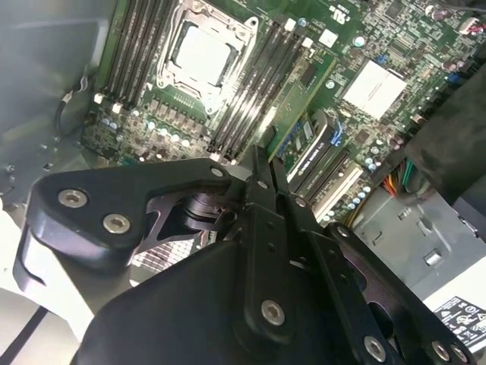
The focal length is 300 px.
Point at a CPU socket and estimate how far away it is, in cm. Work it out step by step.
Pixel: (208, 46)
Endpoints: (164, 45), (242, 68)
Size in the image = √((242 − 164)² + (68 − 45)²) = 81 px
Real size ≈ 7.8 cm
Distance = focal length × real size ÷ size in the image = 300 × 7.8 ÷ 81 = 28.9 cm
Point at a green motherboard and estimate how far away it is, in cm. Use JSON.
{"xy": [345, 75], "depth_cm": 28.8}
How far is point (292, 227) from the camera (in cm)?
11.6
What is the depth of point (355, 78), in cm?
28.1
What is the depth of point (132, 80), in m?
0.307
